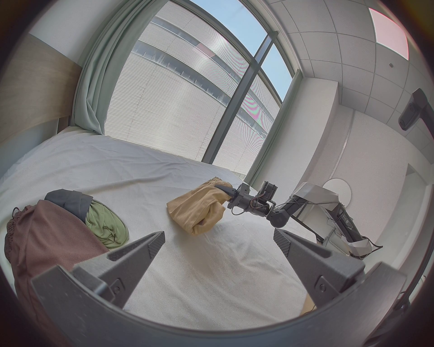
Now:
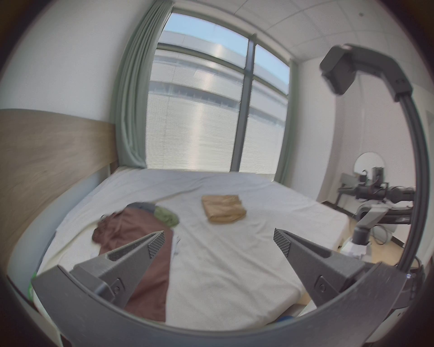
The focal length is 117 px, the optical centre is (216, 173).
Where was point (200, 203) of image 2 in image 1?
[164, 203]
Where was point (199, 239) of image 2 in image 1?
[162, 276]
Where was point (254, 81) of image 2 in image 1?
[256, 77]
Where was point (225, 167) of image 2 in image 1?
[197, 155]
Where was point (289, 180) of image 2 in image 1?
[258, 185]
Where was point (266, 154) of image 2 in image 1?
[243, 153]
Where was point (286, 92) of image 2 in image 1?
[282, 99]
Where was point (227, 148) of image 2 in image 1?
[205, 136]
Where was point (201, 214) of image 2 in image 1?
[165, 226]
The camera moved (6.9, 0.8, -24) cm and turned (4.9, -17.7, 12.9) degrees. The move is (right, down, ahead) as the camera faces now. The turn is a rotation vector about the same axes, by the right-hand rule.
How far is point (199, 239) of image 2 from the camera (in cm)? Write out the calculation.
In image 1: (162, 276)
Lens distortion: too large to triangulate
Depth ≈ 44.7 cm
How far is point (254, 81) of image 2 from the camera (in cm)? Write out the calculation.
In image 1: (256, 77)
Lens distortion: too large to triangulate
Depth ≈ 161.2 cm
